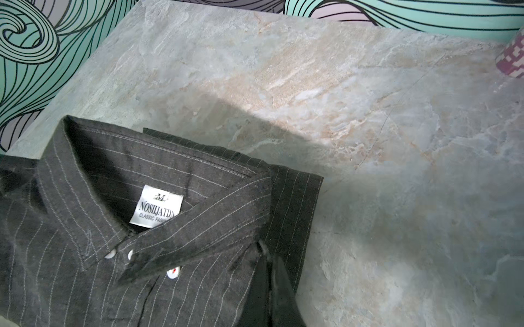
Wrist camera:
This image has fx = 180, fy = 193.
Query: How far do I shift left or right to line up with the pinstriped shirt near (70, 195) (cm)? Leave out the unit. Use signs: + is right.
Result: -17.9
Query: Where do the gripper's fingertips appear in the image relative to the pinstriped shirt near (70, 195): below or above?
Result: below
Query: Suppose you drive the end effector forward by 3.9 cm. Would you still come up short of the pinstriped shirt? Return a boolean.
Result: true
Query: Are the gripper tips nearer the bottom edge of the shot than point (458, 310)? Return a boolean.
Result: false
